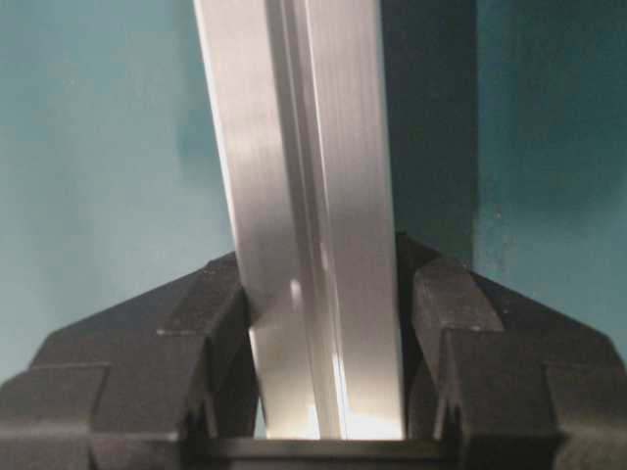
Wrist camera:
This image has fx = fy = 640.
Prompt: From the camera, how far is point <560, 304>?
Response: 17.9 cm

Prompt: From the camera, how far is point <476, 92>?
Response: 15.9 cm

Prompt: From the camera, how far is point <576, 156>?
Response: 16.3 cm

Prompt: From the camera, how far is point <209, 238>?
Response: 18.2 cm

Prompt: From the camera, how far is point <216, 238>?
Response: 18.2 cm

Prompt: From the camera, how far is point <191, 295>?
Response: 11.0 cm

